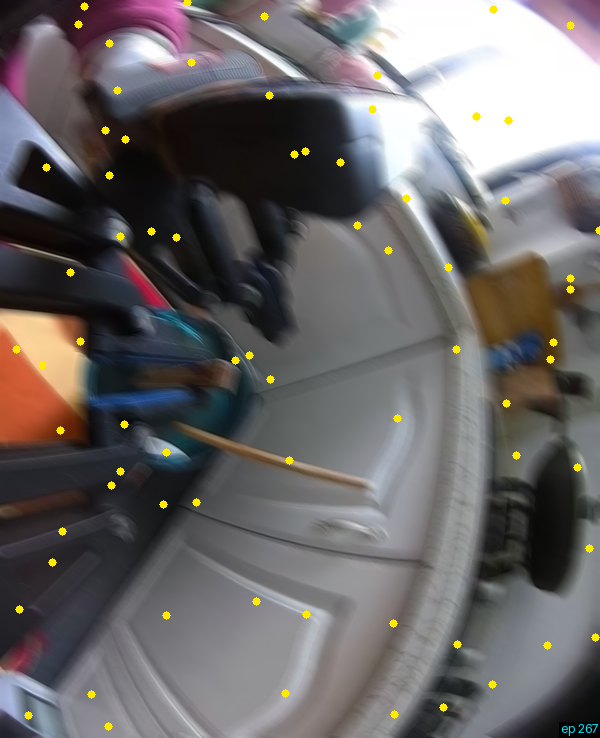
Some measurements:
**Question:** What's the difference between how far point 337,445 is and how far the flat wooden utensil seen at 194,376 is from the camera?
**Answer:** 40.5 centimeters

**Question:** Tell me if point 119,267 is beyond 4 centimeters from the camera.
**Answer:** Yes

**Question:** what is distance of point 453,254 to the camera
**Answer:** 64.6 centimeters

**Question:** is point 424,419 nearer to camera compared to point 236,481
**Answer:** Yes

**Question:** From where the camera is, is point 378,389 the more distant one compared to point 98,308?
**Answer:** Yes

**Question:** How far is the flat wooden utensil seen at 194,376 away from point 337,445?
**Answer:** 45.6 centimeters

